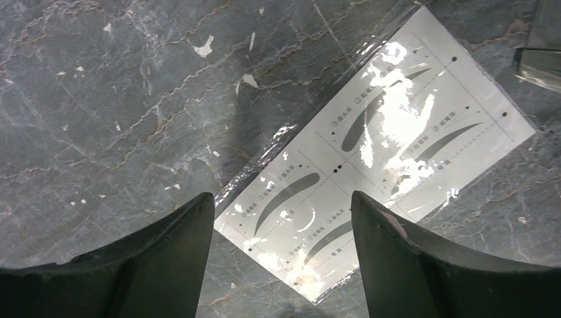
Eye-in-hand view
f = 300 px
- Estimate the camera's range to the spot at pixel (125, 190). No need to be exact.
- 7 inches
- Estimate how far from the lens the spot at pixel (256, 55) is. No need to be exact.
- 5 inches
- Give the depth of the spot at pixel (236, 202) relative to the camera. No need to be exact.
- 7 inches
